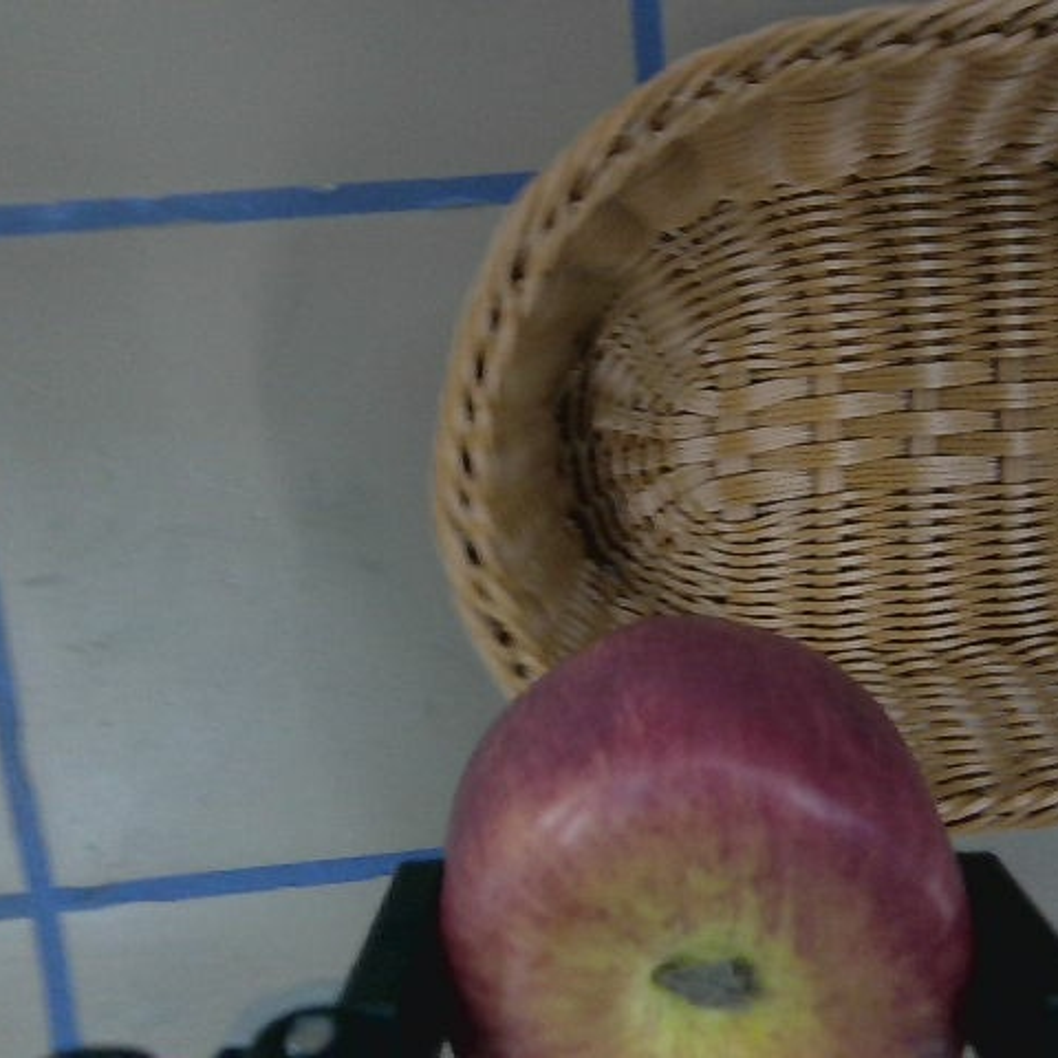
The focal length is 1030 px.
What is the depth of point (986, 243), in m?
0.35
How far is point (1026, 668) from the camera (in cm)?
36.6
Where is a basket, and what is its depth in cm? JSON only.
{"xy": [900, 422], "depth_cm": 35.0}
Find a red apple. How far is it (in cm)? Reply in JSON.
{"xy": [702, 884], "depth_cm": 12.0}
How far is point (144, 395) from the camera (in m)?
0.34
